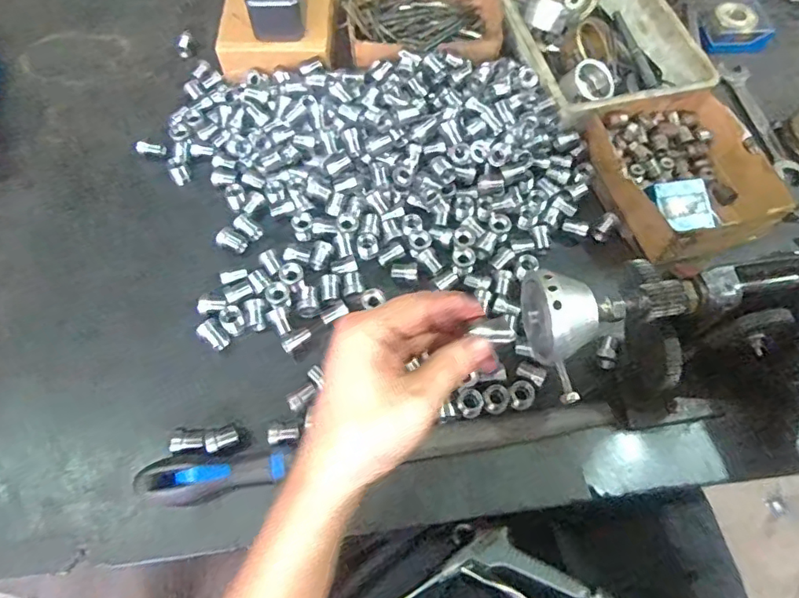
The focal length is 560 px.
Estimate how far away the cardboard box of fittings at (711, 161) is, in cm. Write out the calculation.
Edges: (628, 102), (733, 247)
Real size ≈ 17.8 cm
Size in pixels = √((733 - 628)² + (247 - 102)²) = 179 px
Distance from the camera = focal length × real size / size in pixels = 560 × 17.8 / 179 = 55.7 cm
